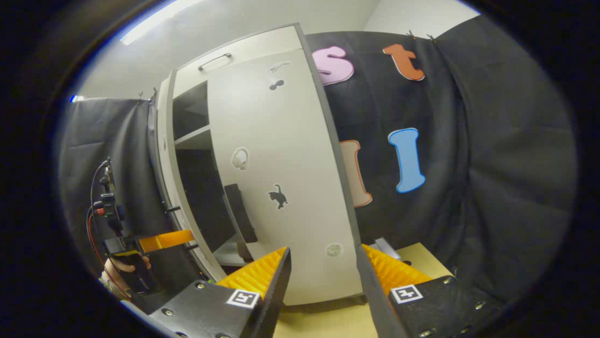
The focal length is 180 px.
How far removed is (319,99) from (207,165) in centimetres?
56.2

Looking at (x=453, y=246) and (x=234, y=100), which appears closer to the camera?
(x=234, y=100)

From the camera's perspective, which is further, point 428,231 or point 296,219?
point 428,231

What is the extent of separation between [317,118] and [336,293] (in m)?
0.563

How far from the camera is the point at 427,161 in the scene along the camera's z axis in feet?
2.106

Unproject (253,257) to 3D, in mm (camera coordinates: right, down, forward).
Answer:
(-132, 269, 405)

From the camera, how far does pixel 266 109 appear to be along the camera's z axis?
0.376 metres

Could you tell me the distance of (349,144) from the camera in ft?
2.204

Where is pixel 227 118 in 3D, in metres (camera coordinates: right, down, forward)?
(-0.181, -0.141, 0.388)

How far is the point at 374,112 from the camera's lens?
649 millimetres

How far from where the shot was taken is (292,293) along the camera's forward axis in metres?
0.405

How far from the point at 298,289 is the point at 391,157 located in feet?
2.170

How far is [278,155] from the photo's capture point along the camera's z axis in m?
0.378

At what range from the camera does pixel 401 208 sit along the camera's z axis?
68.1 cm

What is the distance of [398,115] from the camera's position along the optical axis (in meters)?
0.638

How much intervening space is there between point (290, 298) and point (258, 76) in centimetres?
72.7

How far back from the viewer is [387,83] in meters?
0.632

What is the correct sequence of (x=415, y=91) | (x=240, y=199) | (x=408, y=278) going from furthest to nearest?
(x=415, y=91), (x=240, y=199), (x=408, y=278)

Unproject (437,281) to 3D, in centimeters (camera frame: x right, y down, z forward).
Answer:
(7.2, 6.9, 5.2)

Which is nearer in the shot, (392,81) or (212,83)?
(212,83)

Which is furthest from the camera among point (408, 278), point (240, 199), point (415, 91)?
point (415, 91)

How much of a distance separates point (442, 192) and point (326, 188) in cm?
69.0

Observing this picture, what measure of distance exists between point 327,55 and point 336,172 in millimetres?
678
